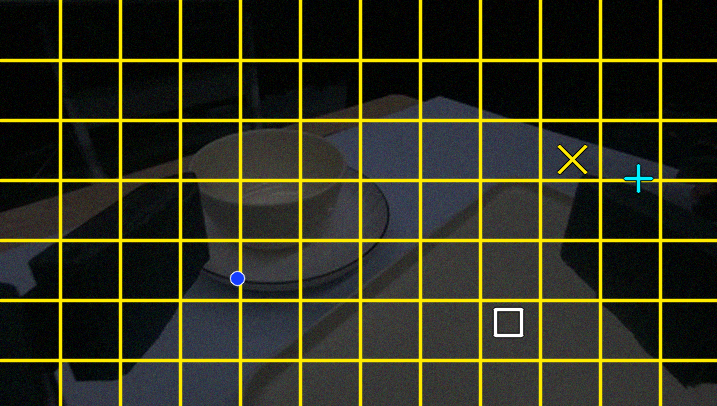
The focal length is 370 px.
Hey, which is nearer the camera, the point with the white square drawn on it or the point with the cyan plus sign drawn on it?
The point with the white square drawn on it.
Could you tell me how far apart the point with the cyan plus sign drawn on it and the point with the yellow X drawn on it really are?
7.9 centimetres.
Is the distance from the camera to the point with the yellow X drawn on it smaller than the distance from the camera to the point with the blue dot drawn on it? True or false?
False.
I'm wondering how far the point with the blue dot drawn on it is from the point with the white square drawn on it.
19.8 centimetres.
